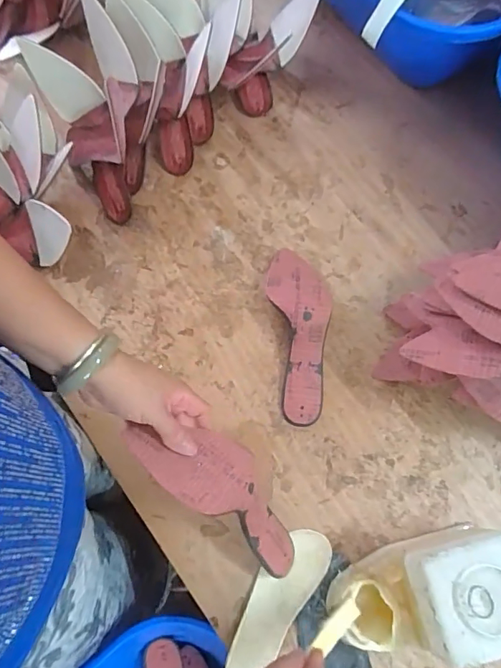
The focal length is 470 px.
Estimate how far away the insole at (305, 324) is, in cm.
63.7
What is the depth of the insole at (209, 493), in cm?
49.2
